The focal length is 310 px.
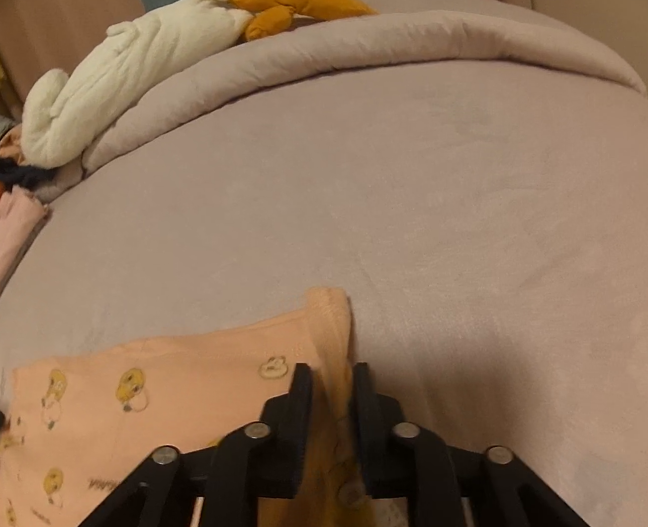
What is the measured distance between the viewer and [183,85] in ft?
1.25

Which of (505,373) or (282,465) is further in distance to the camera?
(505,373)

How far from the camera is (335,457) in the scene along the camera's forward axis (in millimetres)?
92

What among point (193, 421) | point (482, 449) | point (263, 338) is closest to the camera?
point (482, 449)

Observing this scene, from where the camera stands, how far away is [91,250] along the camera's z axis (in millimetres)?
266

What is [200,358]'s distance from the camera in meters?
0.14

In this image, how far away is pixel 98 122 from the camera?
389 mm

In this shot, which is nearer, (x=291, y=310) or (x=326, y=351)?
(x=326, y=351)

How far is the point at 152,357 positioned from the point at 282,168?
17.1cm

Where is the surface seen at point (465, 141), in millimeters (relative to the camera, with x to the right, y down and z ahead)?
(110, -99, 212)

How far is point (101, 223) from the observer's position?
0.30 metres

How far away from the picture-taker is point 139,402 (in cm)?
12.5

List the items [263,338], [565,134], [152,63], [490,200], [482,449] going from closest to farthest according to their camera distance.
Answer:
[482,449]
[263,338]
[490,200]
[565,134]
[152,63]

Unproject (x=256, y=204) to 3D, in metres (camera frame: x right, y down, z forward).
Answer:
(-0.049, -0.043, 0.219)

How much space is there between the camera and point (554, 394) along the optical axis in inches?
3.66

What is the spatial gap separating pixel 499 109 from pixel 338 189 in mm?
194

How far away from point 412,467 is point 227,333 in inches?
4.51

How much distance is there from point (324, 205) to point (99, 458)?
0.21 metres

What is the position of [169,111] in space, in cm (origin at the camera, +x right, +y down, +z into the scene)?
(-23.9, -24.1, 39.4)

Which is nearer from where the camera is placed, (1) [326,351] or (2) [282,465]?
(2) [282,465]

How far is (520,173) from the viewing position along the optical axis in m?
0.18

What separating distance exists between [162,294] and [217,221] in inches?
2.65

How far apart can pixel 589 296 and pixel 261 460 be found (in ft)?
0.54
